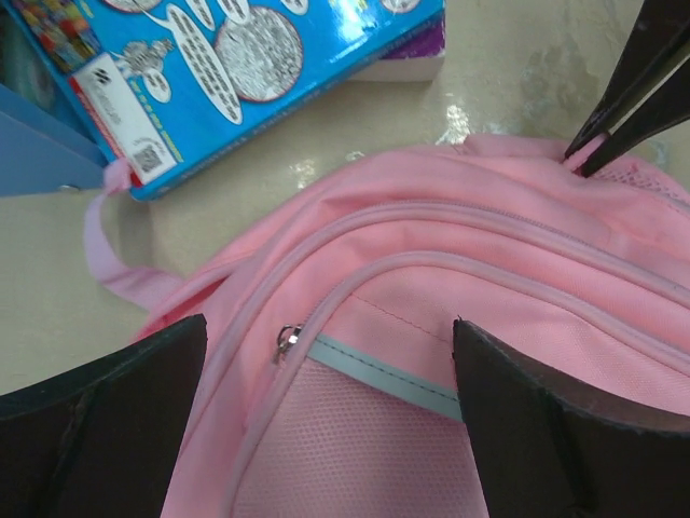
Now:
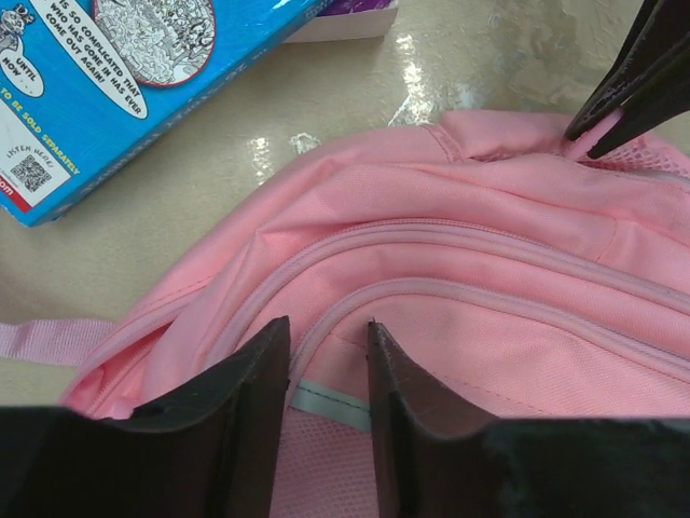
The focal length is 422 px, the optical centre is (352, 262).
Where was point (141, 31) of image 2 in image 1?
[247, 60]
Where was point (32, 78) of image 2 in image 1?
[164, 89]
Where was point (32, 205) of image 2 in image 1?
[144, 183]
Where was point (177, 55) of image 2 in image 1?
[271, 79]
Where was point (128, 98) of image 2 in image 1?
[230, 108]
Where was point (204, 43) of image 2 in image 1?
[292, 72]
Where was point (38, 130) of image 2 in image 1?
[160, 126]
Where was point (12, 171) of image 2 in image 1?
[134, 155]
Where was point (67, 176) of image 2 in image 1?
[174, 163]
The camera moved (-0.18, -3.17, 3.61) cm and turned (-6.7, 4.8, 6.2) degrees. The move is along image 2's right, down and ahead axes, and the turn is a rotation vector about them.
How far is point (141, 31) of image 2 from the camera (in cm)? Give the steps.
Match in image 1: (247, 60)
Lens distortion: small
Corrected for the turn = (247, 60) rotated by (6.7, -4.8, -6.2) degrees = (174, 5)
Shift in x = 174 − 141 = 33 px
Pixels from centre = 174 − 352 = -178 px
Depth = (focal length × move right − pixels from centre × move ahead) / shift = (422 × (-0.18) − (-178) × 3.61) / 33 = (-75.96 − (-642.58)) / 33 = 566.62 / 33 = 17.2 cm
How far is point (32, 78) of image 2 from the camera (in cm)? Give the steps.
Match in image 1: (164, 89)
Lens distortion: small
Corrected for the turn = (164, 89) rotated by (6.7, -4.8, -6.2) degrees = (85, 45)
Shift in x = 85 − 32 = 53 px
Pixels from centre = 85 − 352 = -267 px
Depth = (focal length × move right − pixels from centre × move ahead) / shift = (422 × (-0.18) − (-267) × 3.61) / 53 = (-75.96 − (-963.87)) / 53 = 887.91 / 53 = 16.8 cm
